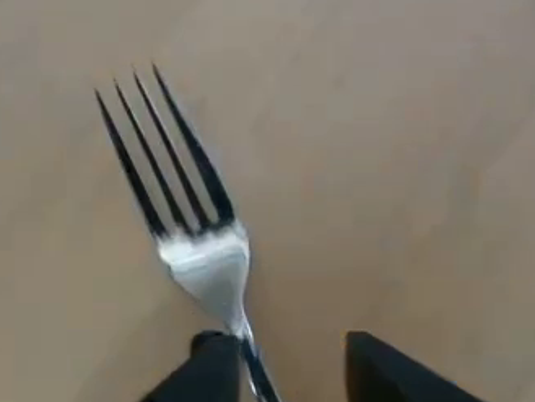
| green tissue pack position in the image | Not in the image. |
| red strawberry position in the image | Not in frame. |
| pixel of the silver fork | 210,261 |
